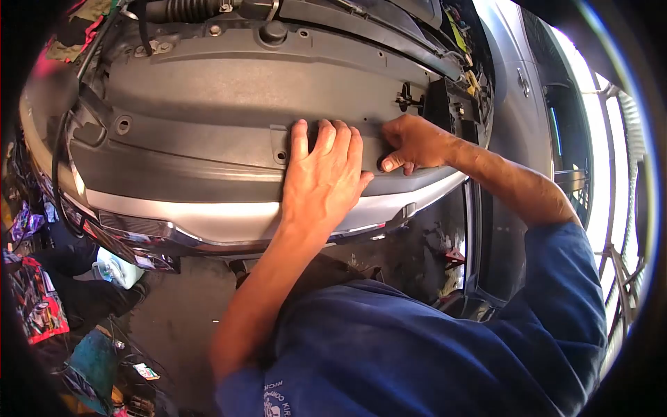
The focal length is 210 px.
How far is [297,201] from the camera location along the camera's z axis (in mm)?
233

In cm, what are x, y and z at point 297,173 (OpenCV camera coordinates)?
(-3.2, -3.7, 22.5)

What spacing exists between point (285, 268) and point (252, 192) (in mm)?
94

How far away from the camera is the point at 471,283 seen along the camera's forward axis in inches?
65.24

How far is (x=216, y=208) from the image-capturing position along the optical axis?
212 millimetres

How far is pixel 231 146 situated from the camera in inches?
7.71

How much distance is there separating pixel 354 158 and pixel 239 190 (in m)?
0.13

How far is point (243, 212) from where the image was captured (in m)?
0.23

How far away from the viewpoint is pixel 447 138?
23.6 centimetres

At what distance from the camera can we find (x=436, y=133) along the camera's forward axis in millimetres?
243

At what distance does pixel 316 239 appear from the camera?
0.776ft

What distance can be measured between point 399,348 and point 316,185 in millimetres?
188

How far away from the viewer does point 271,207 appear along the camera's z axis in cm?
25.3

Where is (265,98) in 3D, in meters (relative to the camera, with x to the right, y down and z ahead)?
(-0.075, -0.134, 0.230)

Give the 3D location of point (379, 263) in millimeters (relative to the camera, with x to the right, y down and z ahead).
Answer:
(451, 471, 1739)
